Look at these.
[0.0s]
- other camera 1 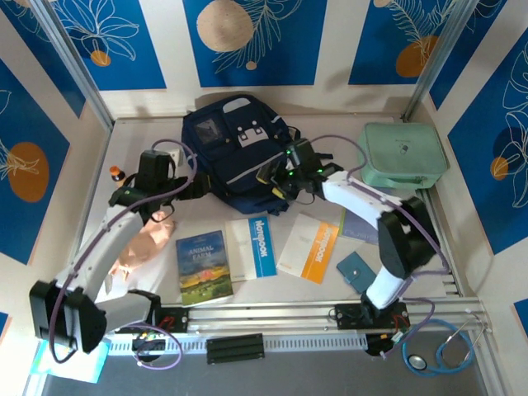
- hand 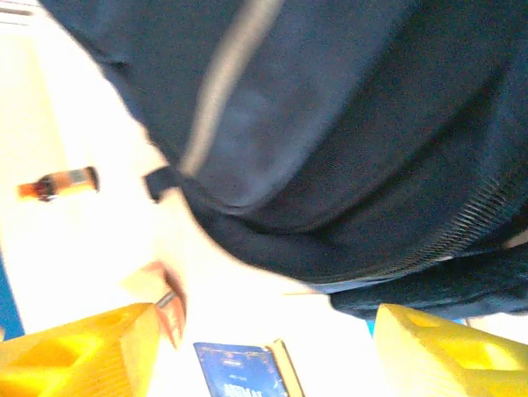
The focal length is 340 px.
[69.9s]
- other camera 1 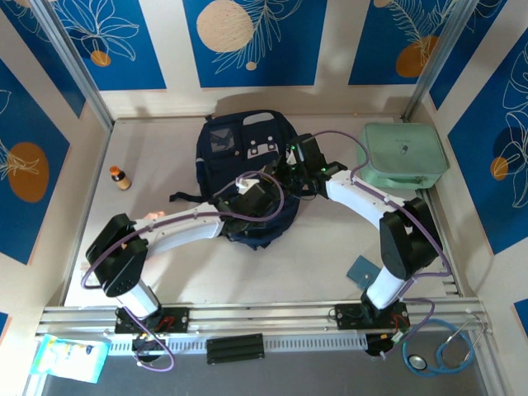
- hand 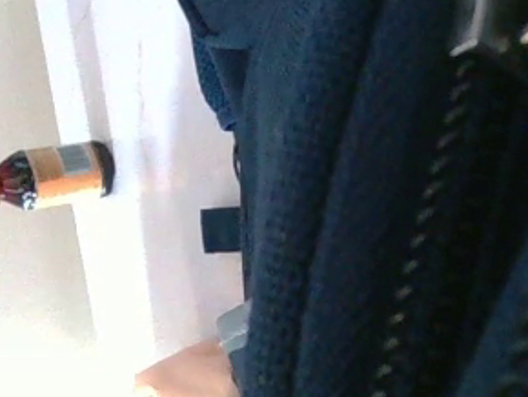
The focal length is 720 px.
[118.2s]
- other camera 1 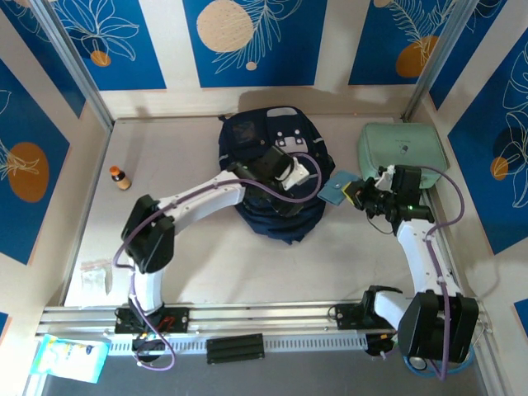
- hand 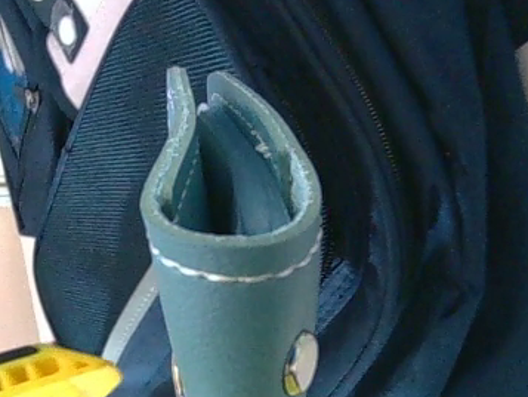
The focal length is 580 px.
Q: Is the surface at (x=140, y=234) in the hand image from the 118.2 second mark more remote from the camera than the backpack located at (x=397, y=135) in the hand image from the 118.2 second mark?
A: yes
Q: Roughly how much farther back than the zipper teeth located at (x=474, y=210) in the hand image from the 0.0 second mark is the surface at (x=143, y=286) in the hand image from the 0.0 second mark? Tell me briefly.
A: The gap is 11.0 inches.
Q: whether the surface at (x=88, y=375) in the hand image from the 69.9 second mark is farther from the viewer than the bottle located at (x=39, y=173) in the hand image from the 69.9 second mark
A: yes
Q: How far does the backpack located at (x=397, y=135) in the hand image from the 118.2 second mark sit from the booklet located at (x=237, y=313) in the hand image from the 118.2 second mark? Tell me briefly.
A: ~6.0 inches
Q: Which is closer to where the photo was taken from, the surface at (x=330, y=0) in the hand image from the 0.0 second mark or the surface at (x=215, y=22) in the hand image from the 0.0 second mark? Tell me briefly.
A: That's the surface at (x=330, y=0) in the hand image from the 0.0 second mark.
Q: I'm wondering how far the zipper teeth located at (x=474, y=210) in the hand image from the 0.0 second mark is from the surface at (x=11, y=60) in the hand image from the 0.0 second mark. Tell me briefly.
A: Around 29.1 inches.
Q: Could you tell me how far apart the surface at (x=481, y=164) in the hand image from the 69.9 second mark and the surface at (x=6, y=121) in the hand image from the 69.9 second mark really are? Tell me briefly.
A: Approximately 26.6 inches.
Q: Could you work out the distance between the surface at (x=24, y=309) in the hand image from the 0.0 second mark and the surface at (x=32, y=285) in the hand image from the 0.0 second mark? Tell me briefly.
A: 1.6 inches
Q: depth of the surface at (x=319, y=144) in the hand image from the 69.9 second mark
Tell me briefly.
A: Roughly 2.5 inches.
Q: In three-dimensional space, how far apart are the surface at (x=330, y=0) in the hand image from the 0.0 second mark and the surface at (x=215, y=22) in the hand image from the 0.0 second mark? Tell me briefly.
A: I get 2.8 inches.
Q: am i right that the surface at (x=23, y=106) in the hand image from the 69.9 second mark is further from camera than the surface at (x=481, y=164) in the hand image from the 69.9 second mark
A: yes
